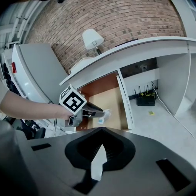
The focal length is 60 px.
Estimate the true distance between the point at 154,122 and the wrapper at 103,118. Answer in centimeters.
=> Close to 67.9 centimeters.
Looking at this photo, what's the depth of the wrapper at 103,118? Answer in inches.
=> Roughly 10.6 inches.
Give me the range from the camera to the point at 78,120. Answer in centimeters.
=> 20.8 centimeters from the camera.
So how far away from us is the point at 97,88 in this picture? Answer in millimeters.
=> It's about 400 millimeters away.
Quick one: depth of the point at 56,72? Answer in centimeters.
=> 68.7 centimeters, roughly.
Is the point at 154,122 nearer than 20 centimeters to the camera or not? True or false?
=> False.
